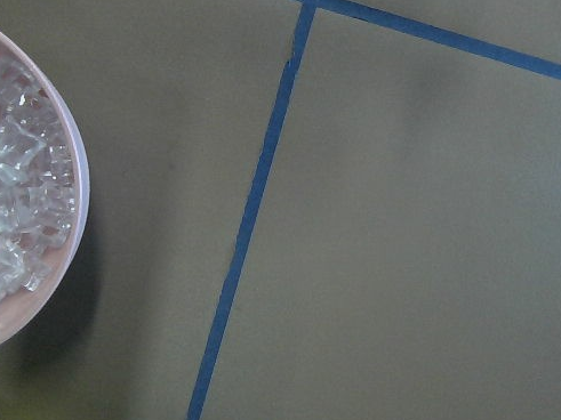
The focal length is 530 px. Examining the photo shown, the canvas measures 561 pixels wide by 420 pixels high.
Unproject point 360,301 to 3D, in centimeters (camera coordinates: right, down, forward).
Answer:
(5.8, 6.7, 38.8)

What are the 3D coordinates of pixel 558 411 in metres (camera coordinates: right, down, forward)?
(0.210, 0.152, 0.403)

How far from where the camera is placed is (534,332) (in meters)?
0.395

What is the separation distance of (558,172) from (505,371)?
152mm

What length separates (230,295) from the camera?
385 millimetres

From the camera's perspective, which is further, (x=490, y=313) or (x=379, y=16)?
(x=490, y=313)

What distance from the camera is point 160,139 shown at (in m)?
0.369

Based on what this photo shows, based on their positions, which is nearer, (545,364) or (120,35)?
(120,35)

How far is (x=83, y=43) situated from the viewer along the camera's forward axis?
36.0cm

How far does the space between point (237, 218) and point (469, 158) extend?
0.562 feet

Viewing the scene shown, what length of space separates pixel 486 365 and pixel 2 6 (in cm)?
42.9

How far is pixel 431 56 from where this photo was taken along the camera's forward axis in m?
0.368

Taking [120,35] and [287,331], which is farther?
[287,331]

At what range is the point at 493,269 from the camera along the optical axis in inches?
15.29

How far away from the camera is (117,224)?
0.376 meters

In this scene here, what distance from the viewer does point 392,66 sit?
1.208 ft

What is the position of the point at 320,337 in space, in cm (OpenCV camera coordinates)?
(2.9, 9.4, 39.1)

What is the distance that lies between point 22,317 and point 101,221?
102 mm

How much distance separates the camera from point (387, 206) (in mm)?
380

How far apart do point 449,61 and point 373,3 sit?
0.067 m

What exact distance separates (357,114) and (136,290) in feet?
0.662
